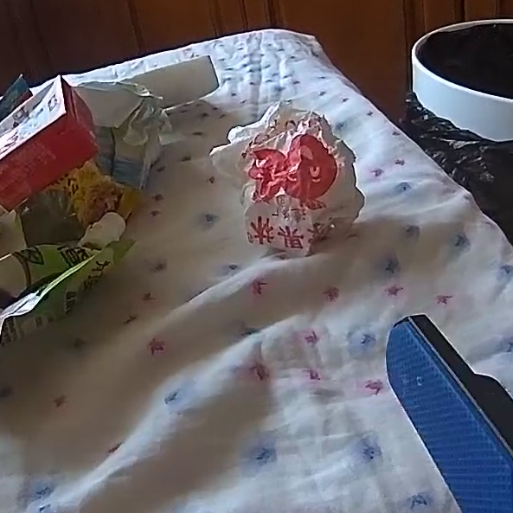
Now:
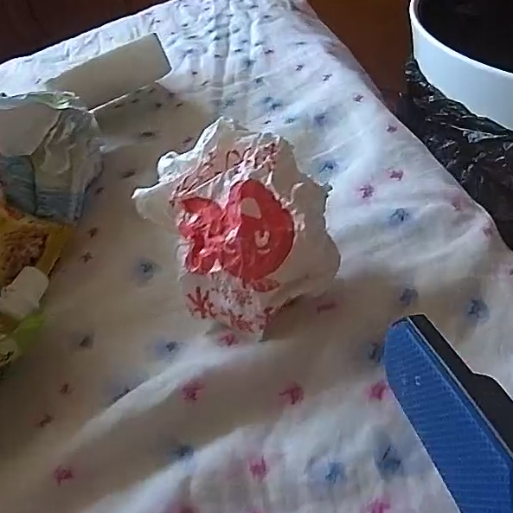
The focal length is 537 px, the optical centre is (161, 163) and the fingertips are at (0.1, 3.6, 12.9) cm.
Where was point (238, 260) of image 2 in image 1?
[298, 186]
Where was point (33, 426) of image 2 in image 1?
[119, 324]
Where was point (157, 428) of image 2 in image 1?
[231, 314]
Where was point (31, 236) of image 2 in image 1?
[110, 193]
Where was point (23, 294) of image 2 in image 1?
[108, 230]
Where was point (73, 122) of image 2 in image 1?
[151, 107]
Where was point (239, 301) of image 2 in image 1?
[295, 218]
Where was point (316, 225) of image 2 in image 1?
[349, 172]
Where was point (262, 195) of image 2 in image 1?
[314, 145]
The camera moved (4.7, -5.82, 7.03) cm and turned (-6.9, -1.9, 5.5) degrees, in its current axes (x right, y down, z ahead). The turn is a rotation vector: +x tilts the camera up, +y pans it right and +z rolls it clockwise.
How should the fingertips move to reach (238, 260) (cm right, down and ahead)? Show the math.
In image 1: (298, 186)
Lens distortion: small
Corrected for the turn = (298, 186) rotated by (6.9, 1.9, -5.5) degrees = (316, 107)
Disparity in y = 107 - 260 = -153 px
Pixels from centre = 107 - 163 = -56 px
Depth = (focal length * move down - pixels from centre * move ahead) / disparity = (537 * (-5.82) - (-56) * 7.03) / (-153) = (-3125.34 - (-393.68)) / (-153) = -2731.66 / (-153) = 17.9 cm
Right of the camera = (x - centre x) * depth / focal length = (238 - 161) * 17.9 / 537 = 2.6 cm
Down from the camera = (y - centre y) * depth / focal length = (260 - 163) * 17.9 / 537 = 3.2 cm
From the fingertips = (right, down, depth) - fingertips = (2.6, 3.2, 17.9) - (0.1, 3.6, 12.9) = (2.5, -0.4, 5.0) cm
If I closed now, would that point be between the fingertips? no
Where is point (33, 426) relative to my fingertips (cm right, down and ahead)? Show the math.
In image 1: (119, 324)
Lens distortion: too large to triangulate
Depth: about 19.5 cm
Right of the camera: about -5.2 cm
Down from the camera: about 10.7 cm
From the fingertips = (right, down, depth) - fingertips = (-5.2, 10.7, 19.5) - (0.1, 3.6, 12.9) = (-5.3, 7.1, 6.6) cm
If I closed now, would that point be between the fingertips? no
